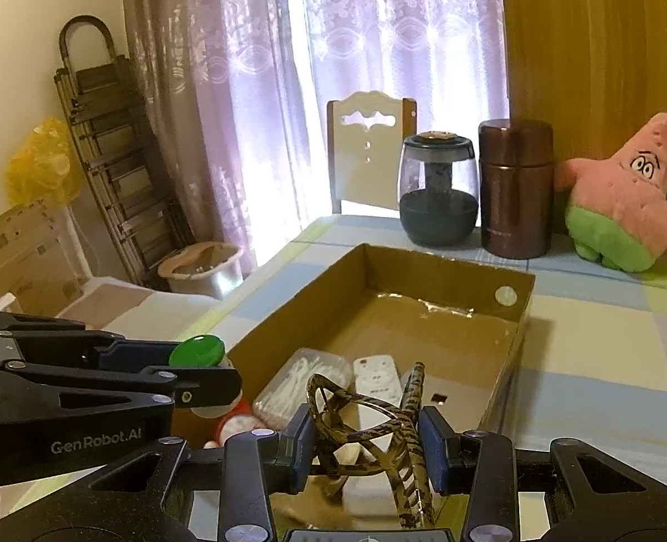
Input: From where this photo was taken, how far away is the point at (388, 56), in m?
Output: 1.374 m
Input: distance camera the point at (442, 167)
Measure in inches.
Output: 23.3 in
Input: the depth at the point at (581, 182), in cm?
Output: 50.7 cm
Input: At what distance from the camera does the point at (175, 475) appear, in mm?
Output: 73 mm
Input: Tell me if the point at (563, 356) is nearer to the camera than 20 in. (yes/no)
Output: yes
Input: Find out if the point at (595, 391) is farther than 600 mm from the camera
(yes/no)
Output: no
